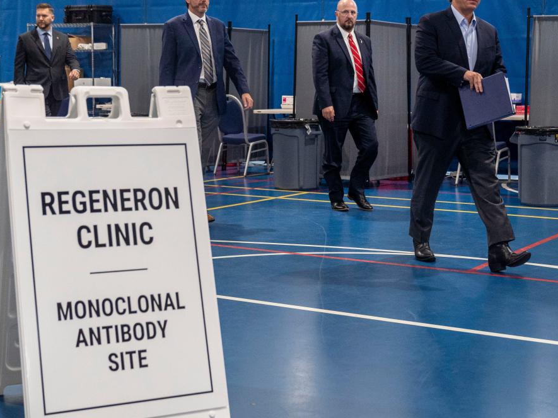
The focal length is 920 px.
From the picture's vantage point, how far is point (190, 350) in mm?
3232

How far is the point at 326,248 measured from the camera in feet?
22.2

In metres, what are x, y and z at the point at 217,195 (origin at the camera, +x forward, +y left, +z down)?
(10.04, 0.66, -0.15)

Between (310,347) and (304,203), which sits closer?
(310,347)

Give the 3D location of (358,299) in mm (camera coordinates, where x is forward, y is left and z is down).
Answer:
(5152, -443, 507)

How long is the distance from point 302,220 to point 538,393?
4.67 meters

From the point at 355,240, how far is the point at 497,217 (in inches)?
64.1

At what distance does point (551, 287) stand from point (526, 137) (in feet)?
14.0

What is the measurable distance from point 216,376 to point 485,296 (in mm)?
2417

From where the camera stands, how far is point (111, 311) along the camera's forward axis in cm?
316

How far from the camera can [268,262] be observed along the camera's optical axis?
20.4 ft

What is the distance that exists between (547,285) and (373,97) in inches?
135

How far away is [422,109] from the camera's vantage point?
5862 millimetres

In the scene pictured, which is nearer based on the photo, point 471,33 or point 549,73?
point 471,33

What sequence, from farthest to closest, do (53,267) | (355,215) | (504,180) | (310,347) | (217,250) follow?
(504,180), (355,215), (217,250), (310,347), (53,267)

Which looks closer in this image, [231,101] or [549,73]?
[549,73]

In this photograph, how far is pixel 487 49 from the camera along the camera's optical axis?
5.79m

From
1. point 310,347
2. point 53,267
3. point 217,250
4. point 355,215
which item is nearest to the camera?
point 53,267

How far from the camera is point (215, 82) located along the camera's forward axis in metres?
7.61

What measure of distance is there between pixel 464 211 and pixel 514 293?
3.60m

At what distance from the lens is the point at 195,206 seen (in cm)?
332

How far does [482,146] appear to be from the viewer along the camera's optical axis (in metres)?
5.71

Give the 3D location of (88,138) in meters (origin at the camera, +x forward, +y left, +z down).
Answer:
(3.18, 0.65, -0.24)
